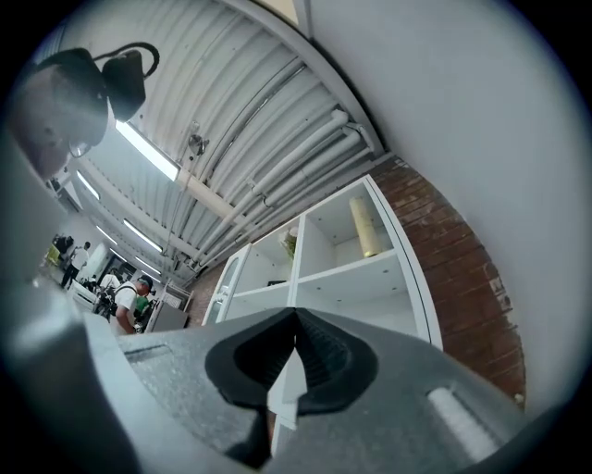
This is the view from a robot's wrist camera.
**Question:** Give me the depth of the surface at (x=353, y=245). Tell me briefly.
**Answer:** 0.63 m, roughly.

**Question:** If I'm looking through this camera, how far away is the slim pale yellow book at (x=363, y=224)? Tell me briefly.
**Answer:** Estimated at 0.35 m.

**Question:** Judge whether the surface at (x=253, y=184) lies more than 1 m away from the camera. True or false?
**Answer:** true

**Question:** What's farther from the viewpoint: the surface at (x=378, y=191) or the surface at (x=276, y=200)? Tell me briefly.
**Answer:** It would be the surface at (x=276, y=200).

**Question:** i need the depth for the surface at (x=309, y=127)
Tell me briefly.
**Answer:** 1.15 m or so.

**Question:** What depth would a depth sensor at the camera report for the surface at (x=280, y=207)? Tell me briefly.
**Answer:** Close to 1.40 m.

